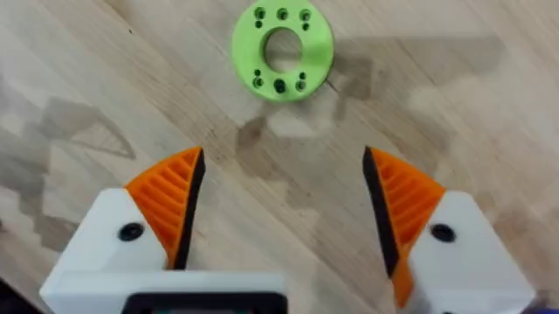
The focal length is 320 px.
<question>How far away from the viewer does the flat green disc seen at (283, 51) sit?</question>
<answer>Roughly 29.1 centimetres.</answer>
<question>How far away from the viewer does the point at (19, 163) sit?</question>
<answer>Roughly 35.4 centimetres.</answer>
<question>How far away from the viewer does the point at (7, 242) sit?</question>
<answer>Roughly 38.0 centimetres.</answer>
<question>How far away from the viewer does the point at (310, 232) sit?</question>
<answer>Roughly 33.6 centimetres.</answer>
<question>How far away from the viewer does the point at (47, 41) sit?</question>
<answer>Roughly 31.9 centimetres.</answer>
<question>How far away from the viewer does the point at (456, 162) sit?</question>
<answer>Roughly 30.2 centimetres.</answer>
